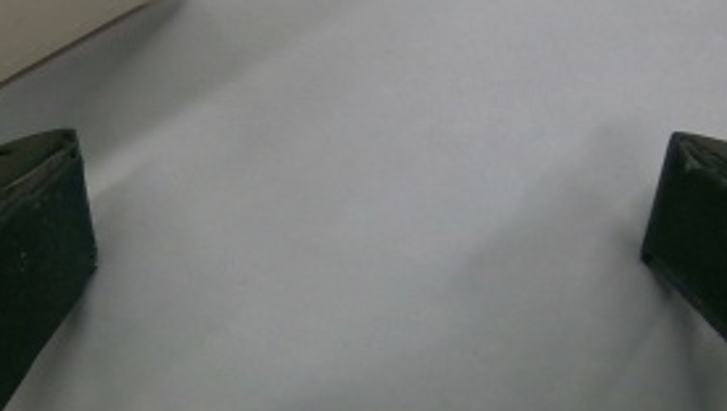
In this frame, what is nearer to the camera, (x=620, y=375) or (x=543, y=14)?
(x=620, y=375)

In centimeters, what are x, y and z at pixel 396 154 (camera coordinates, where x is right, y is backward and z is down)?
(0.6, -10.5, -0.9)

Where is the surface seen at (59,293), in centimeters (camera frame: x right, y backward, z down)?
(-4.1, -7.6, 1.2)

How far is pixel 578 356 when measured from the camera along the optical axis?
9.5cm

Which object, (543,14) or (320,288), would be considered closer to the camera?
(320,288)

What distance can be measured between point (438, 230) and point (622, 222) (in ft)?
0.108

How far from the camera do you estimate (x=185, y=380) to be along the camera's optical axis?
8.9 cm

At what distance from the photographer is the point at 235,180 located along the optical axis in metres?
0.100

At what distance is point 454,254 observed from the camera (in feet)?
0.325

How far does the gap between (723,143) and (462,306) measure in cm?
4.4

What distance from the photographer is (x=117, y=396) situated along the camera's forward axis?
0.087 m

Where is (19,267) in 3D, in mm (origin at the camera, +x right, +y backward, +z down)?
(-41, -67, 7)

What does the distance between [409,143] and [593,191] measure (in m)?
0.034

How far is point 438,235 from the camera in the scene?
10.0 cm

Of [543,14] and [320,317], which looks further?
[543,14]

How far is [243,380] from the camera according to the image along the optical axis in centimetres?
8.9

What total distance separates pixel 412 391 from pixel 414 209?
0.098 ft

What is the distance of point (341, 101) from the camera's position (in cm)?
10.7

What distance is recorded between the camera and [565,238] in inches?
4.00

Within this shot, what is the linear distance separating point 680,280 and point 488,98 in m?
0.046
